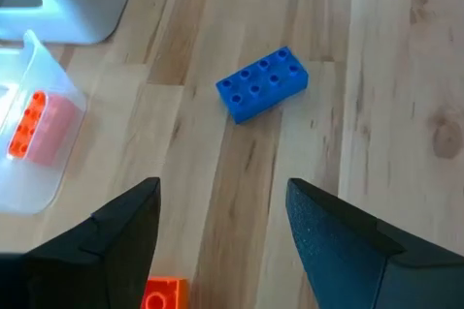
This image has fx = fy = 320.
Q: What's the straight distance from the blue block located at <272, 78> over to the orange block located at <160, 285> in millimetres? Just the number.
A: 165
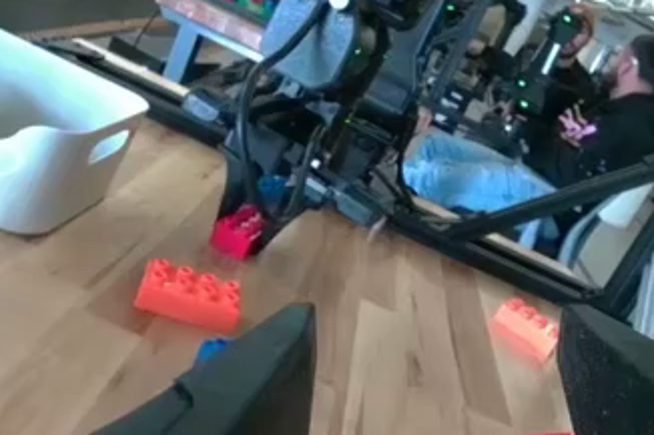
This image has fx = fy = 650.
Q: What's the straight distance from the red block located at <181, 295> over to the orange block located at <520, 325> in millimetres? Just the number.
A: 351
